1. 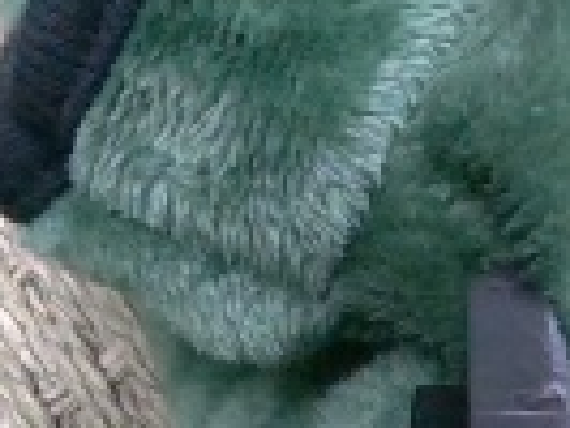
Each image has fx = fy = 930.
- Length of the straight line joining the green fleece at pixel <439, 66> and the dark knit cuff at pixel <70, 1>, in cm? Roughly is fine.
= 4
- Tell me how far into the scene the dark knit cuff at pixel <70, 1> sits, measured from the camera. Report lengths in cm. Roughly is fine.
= 11
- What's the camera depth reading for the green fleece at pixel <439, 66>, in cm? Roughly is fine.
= 11
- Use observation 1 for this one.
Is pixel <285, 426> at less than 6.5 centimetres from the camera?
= no
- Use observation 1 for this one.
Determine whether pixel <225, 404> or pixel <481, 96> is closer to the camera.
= pixel <481, 96>
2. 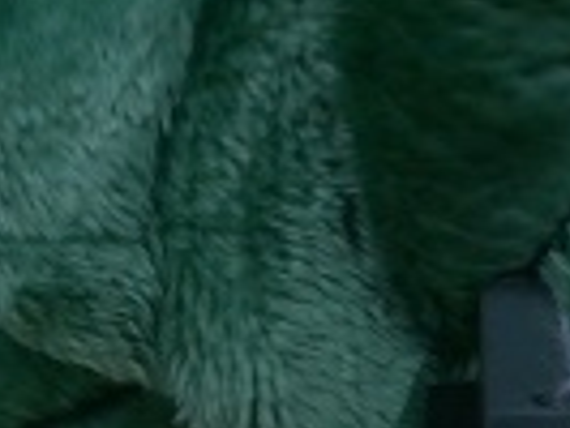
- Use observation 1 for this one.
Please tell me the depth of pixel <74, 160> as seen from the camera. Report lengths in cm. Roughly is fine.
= 11
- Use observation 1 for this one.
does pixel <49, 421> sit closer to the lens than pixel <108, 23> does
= no
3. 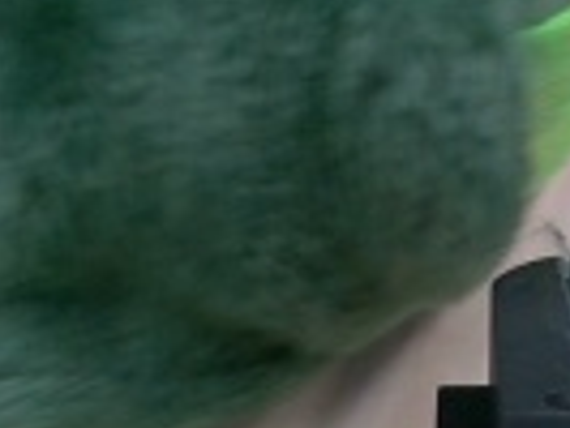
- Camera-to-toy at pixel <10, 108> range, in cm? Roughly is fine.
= 11
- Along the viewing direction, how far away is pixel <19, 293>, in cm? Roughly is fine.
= 12
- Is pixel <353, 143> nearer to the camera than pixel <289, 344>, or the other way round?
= pixel <353, 143>
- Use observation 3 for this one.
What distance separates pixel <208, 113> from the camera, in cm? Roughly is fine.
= 10
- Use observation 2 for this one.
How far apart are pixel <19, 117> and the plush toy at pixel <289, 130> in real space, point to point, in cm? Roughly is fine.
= 3
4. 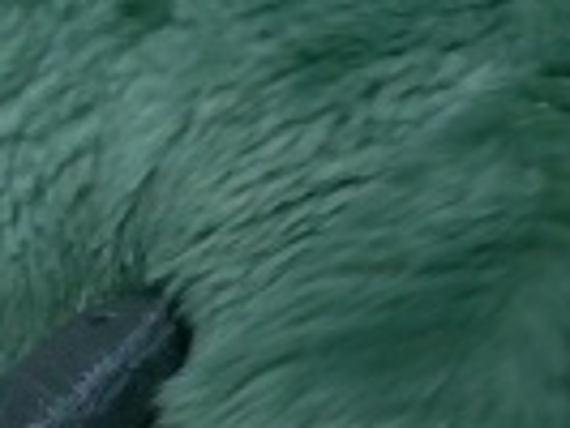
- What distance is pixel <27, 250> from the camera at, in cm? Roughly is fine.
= 10
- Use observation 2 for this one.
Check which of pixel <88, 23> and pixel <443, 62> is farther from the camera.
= pixel <88, 23>
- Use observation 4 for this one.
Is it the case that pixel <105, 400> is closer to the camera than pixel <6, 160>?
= yes
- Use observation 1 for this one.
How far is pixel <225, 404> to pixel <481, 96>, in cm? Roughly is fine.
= 6
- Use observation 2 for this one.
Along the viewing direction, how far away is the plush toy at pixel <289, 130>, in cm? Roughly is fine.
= 10
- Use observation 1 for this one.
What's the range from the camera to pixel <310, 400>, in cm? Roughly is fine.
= 12
